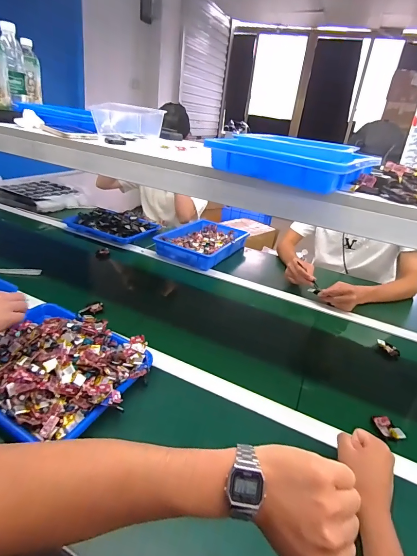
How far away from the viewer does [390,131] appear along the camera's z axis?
2.874 ft

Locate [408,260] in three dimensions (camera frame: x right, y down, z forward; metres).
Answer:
(0.670, -0.067, 1.032)

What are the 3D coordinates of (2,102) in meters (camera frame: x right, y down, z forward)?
(-0.498, -0.430, 0.743)

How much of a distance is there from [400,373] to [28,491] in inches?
39.11

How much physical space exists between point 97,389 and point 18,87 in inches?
30.32

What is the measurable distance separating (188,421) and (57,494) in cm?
33.9

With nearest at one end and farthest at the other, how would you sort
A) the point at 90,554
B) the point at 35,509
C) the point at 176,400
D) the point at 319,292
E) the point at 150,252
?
the point at 35,509 → the point at 90,554 → the point at 176,400 → the point at 319,292 → the point at 150,252

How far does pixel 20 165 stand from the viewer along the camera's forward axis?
1616 mm

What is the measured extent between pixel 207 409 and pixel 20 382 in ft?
1.048

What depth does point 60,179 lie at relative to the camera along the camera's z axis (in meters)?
1.822

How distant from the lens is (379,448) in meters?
0.474

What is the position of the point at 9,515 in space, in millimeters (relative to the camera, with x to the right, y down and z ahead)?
(-146, 173, 256)

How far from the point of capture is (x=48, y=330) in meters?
0.605

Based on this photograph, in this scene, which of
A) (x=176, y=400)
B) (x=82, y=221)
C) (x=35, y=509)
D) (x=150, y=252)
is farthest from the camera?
(x=82, y=221)

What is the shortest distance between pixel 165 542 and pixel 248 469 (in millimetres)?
220

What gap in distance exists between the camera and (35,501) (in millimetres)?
265

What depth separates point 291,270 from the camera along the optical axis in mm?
995

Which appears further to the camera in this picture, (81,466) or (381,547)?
(381,547)

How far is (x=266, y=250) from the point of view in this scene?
1913mm

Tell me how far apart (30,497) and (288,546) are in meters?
0.206

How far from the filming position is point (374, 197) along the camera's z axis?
426 mm

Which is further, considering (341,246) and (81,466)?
(341,246)
